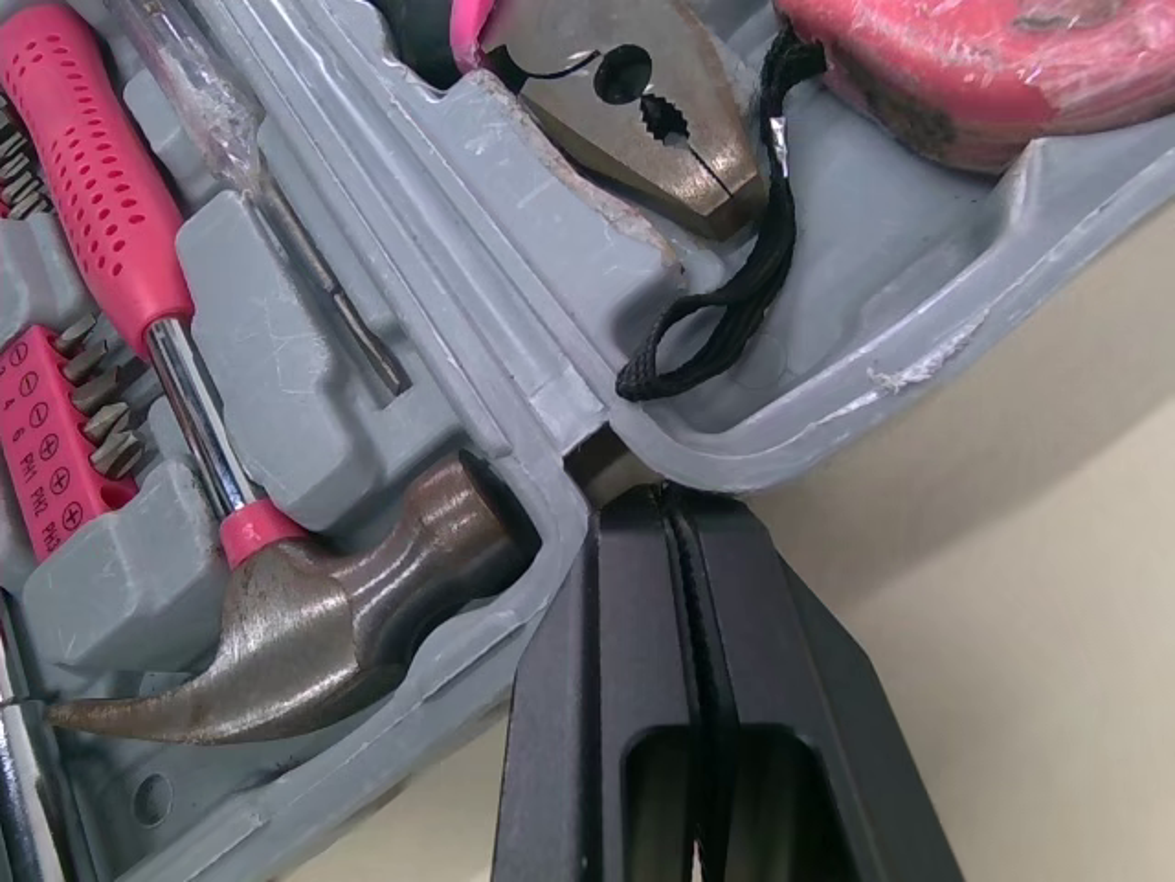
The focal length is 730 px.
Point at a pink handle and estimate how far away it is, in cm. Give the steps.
Pixel: (116, 206)
Opposite edges: (51, 198), (147, 154)
Size in the image = √((147 - 51)² + (198 - 154)²) = 106 px
True size ≈ 2.1 cm
Distance = focal length × true size / size in the image = 730 × 2.1 / 106 = 14.5 cm
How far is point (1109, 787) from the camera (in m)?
0.080
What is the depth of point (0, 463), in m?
0.140
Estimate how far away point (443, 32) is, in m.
0.126
